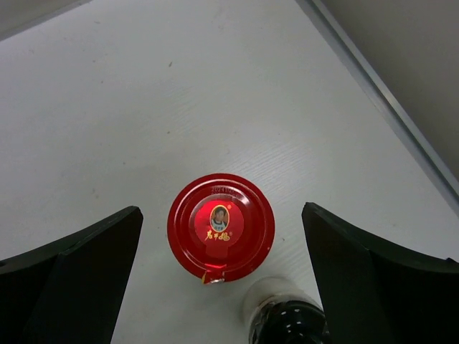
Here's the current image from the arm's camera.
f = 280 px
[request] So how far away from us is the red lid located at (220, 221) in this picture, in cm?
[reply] 16.9 cm
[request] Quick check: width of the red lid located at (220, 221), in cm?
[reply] 6.4 cm
